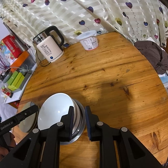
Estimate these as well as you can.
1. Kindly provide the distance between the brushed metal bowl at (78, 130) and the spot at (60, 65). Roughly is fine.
~40 centimeters
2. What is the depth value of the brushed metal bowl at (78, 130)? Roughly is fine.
14 centimeters, roughly.
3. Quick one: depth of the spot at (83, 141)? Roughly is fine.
16 centimeters or so.
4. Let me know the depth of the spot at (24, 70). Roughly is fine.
About 65 centimeters.
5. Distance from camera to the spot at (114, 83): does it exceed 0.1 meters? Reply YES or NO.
YES
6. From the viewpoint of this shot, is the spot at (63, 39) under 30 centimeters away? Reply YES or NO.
NO
